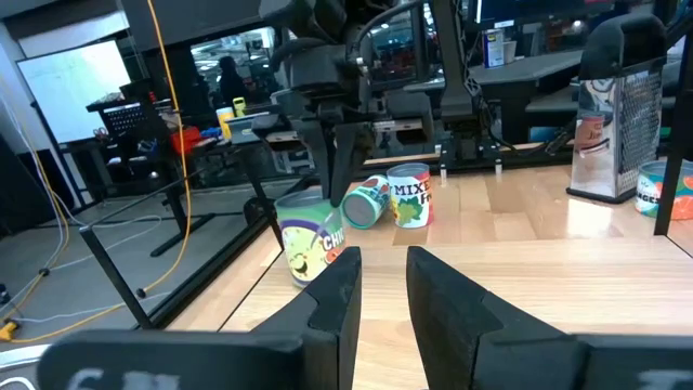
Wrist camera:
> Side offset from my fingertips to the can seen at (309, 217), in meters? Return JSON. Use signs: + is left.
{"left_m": 0.050}
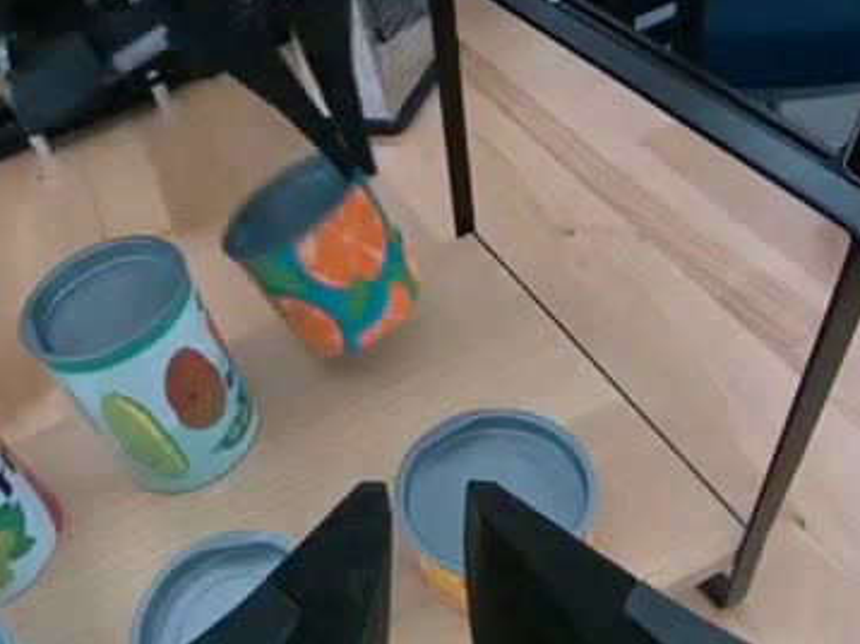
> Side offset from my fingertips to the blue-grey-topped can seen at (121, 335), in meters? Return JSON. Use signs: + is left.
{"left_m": 0.092}
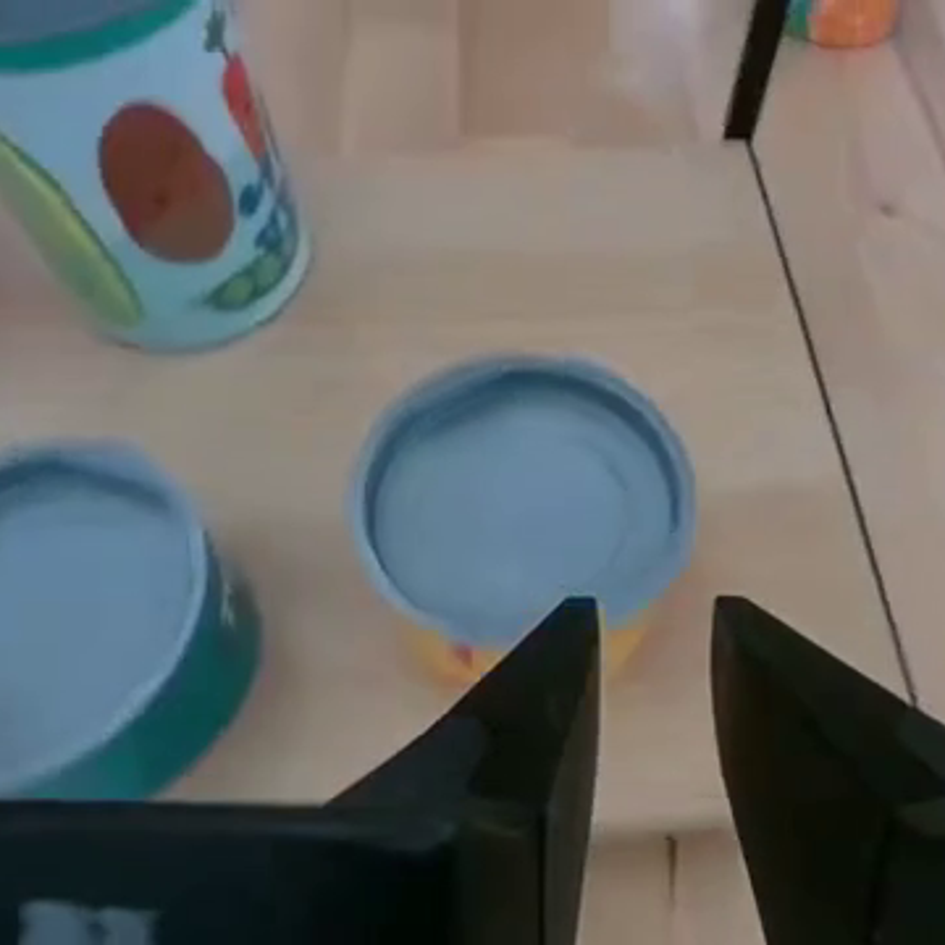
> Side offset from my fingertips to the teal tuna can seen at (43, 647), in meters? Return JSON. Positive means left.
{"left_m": 0.105}
